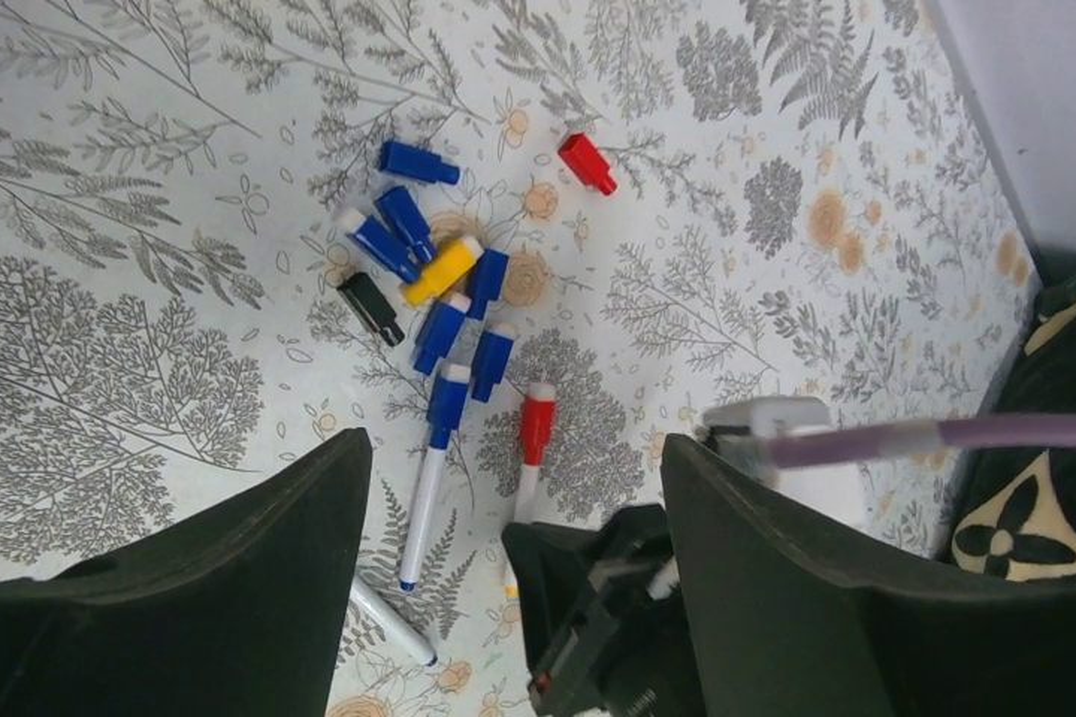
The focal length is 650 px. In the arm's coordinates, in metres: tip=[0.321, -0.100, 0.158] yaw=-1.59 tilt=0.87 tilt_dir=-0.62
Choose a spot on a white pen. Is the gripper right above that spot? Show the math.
White pen: pixel (444, 411)
Where the gripper would land: (328, 352)
Offset right in the picture ≈ 0.049 m
Offset up in the picture ≈ -0.030 m
Picture right, in the arm's axes = (cos(yaw), sin(yaw)) = (cos(-1.59), sin(-1.59)) = (-0.019, -1.000)
Picture up, in the arm's axes = (-sin(yaw), cos(yaw)) = (1.000, -0.019)
Move = offset right × picture right + offset up × picture up = 0.049 × (-0.019, -1.000) + (-0.030) × (1.000, -0.019) = (-0.031, -0.048) m
Target = tip + move = (0.321, -0.100) + (-0.031, -0.048) = (0.290, -0.148) m
Length of the move = √((-0.031)² + (-0.048)²) = 0.057 m
Lined up (within 0.02 m)? 0.057 ≥ 0.02, so no
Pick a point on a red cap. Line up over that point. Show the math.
Red cap: pixel (541, 395)
Where the gripper would land: (328, 352)
Offset right in the picture ≈ 0.106 m
Offset up in the picture ≈ -0.031 m
Picture right, in the arm's axes = (cos(yaw), sin(yaw)) = (cos(-1.59), sin(-1.59)) = (-0.019, -1.000)
Picture up, in the arm's axes = (-sin(yaw), cos(yaw)) = (1.000, -0.019)
Move = offset right × picture right + offset up × picture up = 0.106 × (-0.019, -1.000) + (-0.031) × (1.000, -0.019) = (-0.033, -0.105) m
Target = tip + move = (0.321, -0.100) + (-0.033, -0.105) = (0.288, -0.205) m
Length of the move = √((-0.033)² + (-0.105)²) = 0.110 m
Lined up already (within 0.02 m)? 0.110 ≥ 0.02, so no
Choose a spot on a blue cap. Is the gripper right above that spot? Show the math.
Blue cap: pixel (496, 339)
Where the gripper would land: (328, 352)
Offset right in the picture ≈ 0.076 m
Offset up in the picture ≈ 0.001 m
Picture right, in the arm's axes = (cos(yaw), sin(yaw)) = (cos(-1.59), sin(-1.59)) = (-0.019, -1.000)
Picture up, in the arm's axes = (-sin(yaw), cos(yaw)) = (1.000, -0.019)
Move = offset right × picture right + offset up × picture up = 0.076 × (-0.019, -1.000) + 0.001 × (1.000, -0.019) = (0.000, -0.076) m
Target = tip + move = (0.321, -0.100) + (0.000, -0.076) = (0.321, -0.176) m
Length of the move = √(0.000² + (-0.076)²) = 0.076 m
Lined up (within 0.02 m)? 0.076 ≥ 0.02, so no
